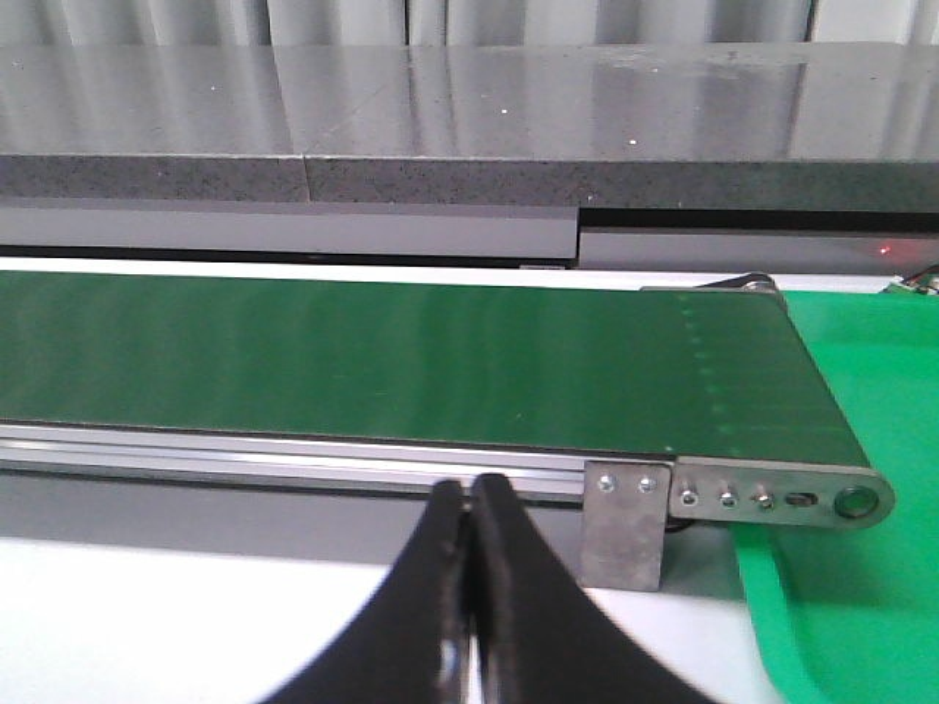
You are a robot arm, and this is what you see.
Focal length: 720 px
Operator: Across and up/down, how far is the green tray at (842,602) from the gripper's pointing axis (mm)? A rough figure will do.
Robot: right 153 millimetres / down 139 millimetres
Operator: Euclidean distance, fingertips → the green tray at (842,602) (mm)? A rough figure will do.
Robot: approx. 254 millimetres
